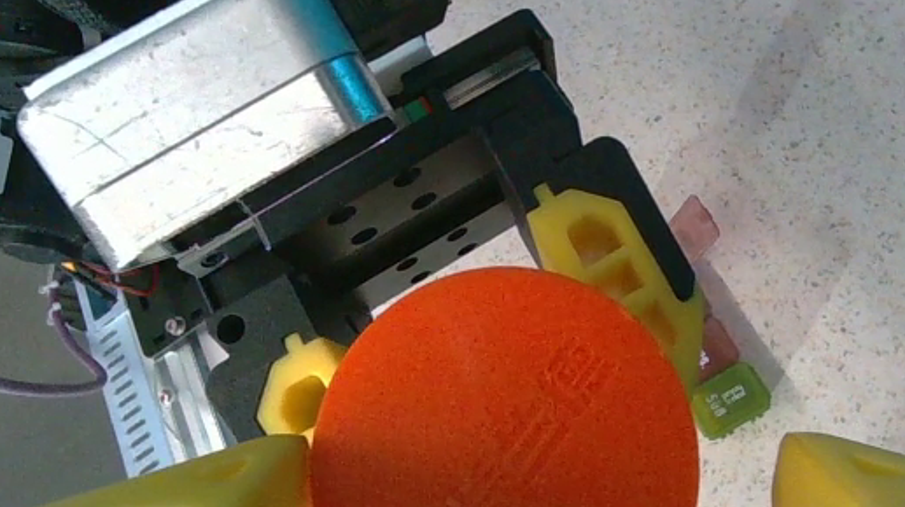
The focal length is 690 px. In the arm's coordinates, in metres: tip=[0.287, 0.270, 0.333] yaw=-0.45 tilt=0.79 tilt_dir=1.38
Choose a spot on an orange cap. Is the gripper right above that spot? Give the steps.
Orange cap: pixel (505, 446)
Where the gripper would land: (543, 467)
Error right in the image ≈ -0.001 m
Error up in the image ≈ 0.003 m
Image right, in the arm's axes = (cos(yaw), sin(yaw)) = (cos(-0.45), sin(-0.45)) = (0.900, -0.435)
Image up, in the arm's axes = (-sin(yaw), cos(yaw)) = (0.435, 0.900)
Move = error right * image right + error up * image up = -0.001 * (0.900, -0.435) + 0.003 * (0.435, 0.900) = (0.000, 0.003) m
New position = tip + move = (0.287, 0.270) + (0.000, 0.003) = (0.287, 0.273) m
Distance to move = sqrt(0.000^2 + 0.003^2) = 0.003 m
Lined up (within 0.02 m)? 0.003 < 0.02, so yes
